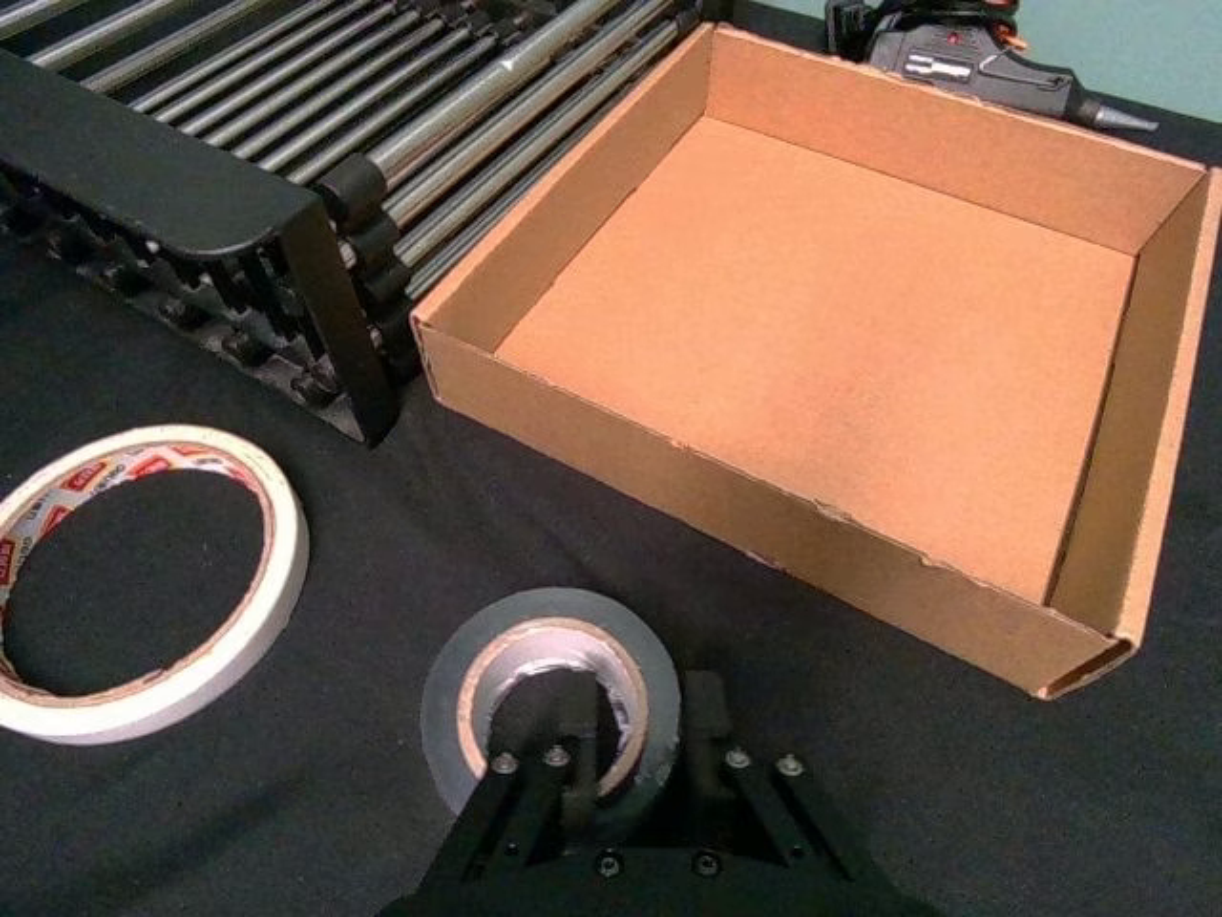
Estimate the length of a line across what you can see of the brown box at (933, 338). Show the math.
Actual size ≈ 20.1 cm
Edges: (565, 158), (1174, 457)
Size in the image = √((1174 − 565)² + (457 − 158)²) = 678 px
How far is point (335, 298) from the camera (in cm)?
19.1
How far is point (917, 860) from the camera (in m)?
0.17
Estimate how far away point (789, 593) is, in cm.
20.9
